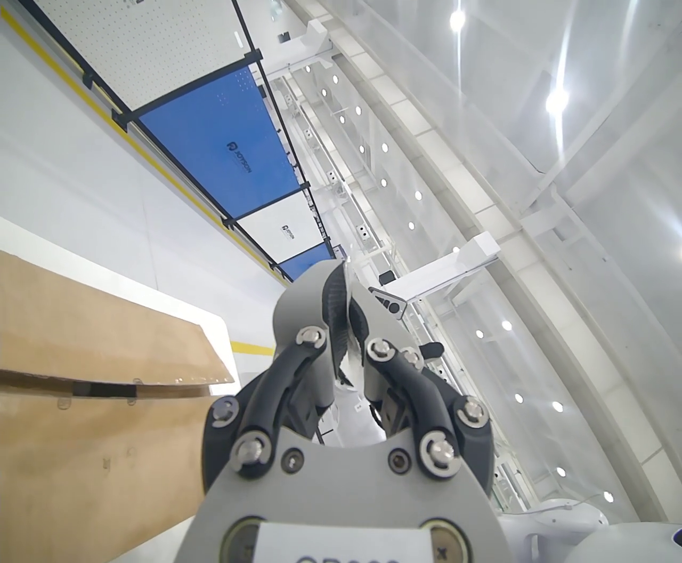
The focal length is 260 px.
How far back from the lens is the point at (184,26)? I need it in meters. Answer: 1.4 m
How far into the scene is the point at (412,201), counting from the camera? I need it in meters. Answer: 6.5 m
Please determine how far apart the point at (546,139) and the box @ (80,426) are. I need it in meters. Answer: 5.1 m
Distance of the box @ (80,426) from camera < 0.31 m? (yes/no) Answer: Yes
Of the point at (372,45) and the point at (564,41), which has the smaller depth? Answer: The point at (564,41)
For this image, determine the depth of the point at (69,227). I need it in meters. Answer: 1.1 m
Hey, which is nearer the camera, the point at (577,448) or the point at (546,139)? Answer: The point at (546,139)
